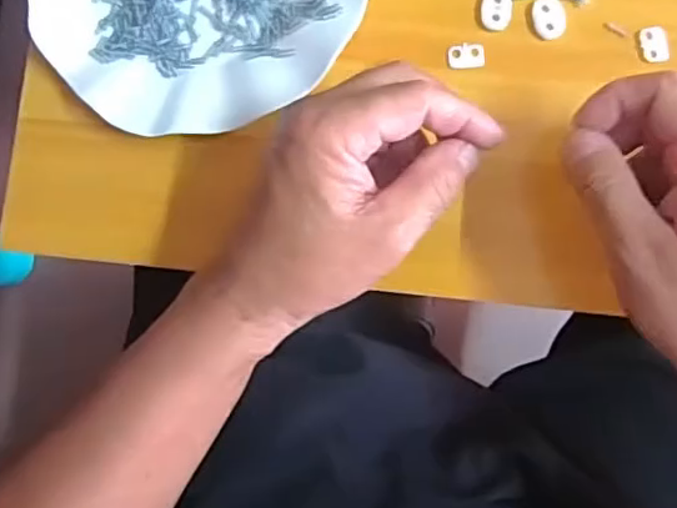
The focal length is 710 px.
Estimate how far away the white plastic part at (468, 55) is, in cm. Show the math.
Edge pixels: (446, 56), (485, 56)
Actual span: about 2.1 cm
Apparent span = 485 - 446 = 39 px
Depth = focal length * actual span / apparent span = 710 * 2.1 / 39 = 38.2 cm
